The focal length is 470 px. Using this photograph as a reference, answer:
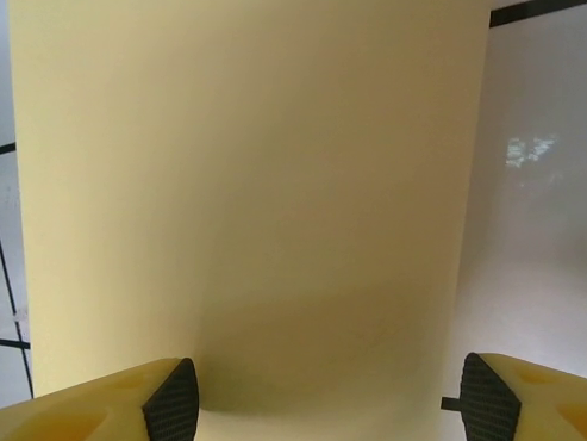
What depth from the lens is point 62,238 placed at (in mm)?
98

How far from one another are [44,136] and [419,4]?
0.075 m

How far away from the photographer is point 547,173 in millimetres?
107

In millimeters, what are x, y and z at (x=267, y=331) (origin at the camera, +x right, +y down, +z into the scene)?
(-5, 21, 91)

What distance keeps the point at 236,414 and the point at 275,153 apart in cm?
5.4

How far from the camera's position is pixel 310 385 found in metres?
0.093

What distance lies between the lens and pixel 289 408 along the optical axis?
9.5cm

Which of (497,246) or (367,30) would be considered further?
(497,246)

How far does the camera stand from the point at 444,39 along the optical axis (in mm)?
77

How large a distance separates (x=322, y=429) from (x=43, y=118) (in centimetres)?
8.3

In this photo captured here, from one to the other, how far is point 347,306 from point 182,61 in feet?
0.176

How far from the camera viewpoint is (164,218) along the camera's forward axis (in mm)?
91

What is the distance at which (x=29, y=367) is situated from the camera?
0.256 metres

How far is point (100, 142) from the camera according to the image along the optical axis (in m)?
0.091

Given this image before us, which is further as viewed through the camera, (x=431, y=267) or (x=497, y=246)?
(x=497, y=246)

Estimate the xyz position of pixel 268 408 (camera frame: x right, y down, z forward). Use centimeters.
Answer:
(-0.5, 3.8, 9.6)

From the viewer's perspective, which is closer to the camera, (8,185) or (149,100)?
(149,100)
